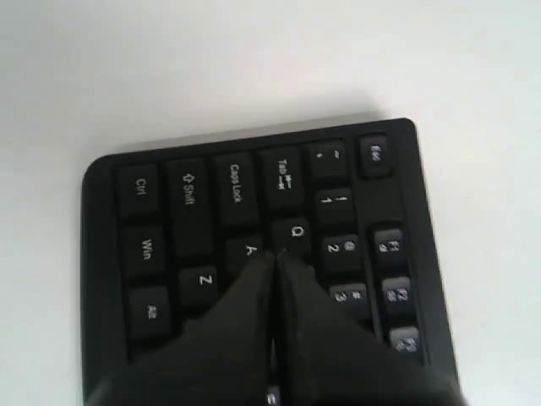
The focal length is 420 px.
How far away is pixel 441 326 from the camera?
0.165 metres

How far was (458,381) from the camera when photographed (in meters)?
0.163

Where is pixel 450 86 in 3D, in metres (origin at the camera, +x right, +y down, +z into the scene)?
(0.084, -0.046, 0.196)

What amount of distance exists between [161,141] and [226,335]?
0.429 feet

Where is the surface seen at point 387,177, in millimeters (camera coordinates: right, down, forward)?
(48, -3, 171)

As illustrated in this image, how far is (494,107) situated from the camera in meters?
0.195

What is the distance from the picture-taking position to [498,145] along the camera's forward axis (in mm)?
193

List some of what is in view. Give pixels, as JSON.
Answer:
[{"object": "key", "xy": [249, 250]}]

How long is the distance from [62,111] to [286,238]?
114mm

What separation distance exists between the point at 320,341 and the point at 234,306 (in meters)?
0.020

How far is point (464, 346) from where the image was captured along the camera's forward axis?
0.184 m

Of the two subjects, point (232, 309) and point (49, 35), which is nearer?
point (232, 309)

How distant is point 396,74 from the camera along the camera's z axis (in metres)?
0.196

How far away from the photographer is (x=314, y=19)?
0.648 ft

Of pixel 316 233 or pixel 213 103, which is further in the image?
pixel 213 103

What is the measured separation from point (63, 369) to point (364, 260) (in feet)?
0.430

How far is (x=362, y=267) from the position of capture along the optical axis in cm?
16.5

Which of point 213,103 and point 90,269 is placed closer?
point 90,269
